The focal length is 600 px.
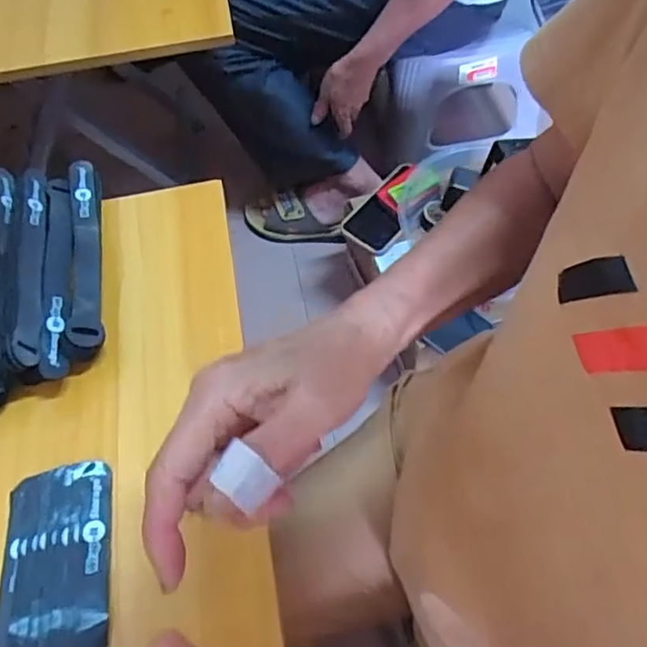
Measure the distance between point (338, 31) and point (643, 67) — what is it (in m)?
0.69

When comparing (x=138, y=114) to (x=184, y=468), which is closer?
(x=184, y=468)

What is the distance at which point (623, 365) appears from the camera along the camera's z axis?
22.5 cm

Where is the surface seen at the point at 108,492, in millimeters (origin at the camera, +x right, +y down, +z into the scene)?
(-142, 108, 413)

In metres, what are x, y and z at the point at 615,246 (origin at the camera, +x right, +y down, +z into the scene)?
(0.110, -0.030, 0.230)

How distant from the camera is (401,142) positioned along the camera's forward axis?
3.328 feet

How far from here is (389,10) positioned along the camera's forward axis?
0.74 metres

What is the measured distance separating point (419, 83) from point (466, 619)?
2.640ft

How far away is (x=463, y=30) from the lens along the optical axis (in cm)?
87.8

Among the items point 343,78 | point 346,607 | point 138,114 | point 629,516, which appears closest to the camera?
point 629,516

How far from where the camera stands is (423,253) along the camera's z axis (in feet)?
1.07

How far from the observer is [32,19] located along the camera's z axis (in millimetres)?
980

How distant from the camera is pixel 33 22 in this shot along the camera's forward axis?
0.98 m

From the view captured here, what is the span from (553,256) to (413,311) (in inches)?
2.81

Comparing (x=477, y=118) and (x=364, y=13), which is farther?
(x=477, y=118)

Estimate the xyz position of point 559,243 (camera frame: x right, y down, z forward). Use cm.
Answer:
(10.3, -3.6, 26.5)

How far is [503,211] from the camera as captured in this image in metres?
0.35

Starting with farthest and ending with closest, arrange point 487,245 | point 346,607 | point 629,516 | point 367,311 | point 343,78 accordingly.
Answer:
1. point 343,78
2. point 346,607
3. point 487,245
4. point 367,311
5. point 629,516

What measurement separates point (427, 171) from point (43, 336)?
24.25 inches

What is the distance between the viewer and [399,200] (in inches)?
34.76

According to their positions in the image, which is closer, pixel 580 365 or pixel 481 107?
pixel 580 365

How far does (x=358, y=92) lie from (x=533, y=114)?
1.159 feet

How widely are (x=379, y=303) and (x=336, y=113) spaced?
676mm
